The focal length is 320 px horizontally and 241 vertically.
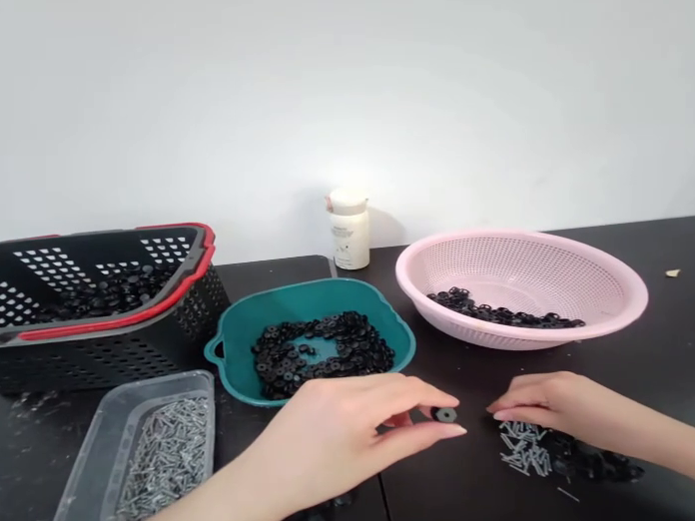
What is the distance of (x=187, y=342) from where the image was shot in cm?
35.2

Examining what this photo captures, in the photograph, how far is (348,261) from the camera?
0.587m

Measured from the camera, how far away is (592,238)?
713mm

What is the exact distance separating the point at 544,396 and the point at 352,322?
0.792ft

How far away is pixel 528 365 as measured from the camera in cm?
39.6

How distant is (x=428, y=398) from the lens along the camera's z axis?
0.549 feet

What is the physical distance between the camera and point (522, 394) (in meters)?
0.286

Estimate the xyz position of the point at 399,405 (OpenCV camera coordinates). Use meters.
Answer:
(0.027, 0.101, 0.157)

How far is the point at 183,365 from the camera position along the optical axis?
357mm

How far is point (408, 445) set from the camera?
0.535ft

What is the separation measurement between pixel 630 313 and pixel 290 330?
0.402 m

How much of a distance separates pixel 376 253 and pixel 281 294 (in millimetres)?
246

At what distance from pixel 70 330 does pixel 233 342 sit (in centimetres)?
16.1

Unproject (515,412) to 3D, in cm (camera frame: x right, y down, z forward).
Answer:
(16.1, 19.3, 29.0)

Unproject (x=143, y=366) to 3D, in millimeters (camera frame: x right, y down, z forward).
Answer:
(-243, 167, 351)

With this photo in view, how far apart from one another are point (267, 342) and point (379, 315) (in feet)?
0.541

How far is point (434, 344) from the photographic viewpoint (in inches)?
16.50
